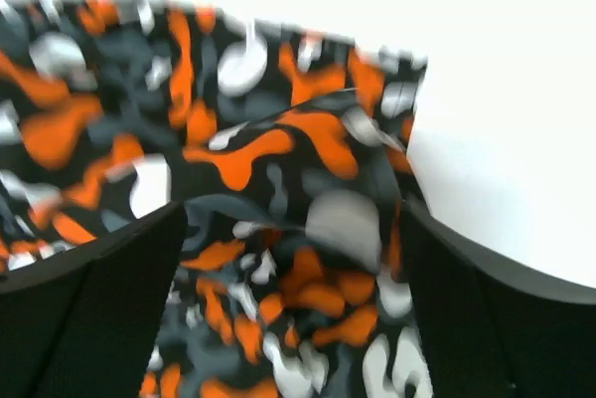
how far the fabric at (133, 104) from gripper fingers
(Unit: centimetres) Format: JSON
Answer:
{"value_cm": 19.0}
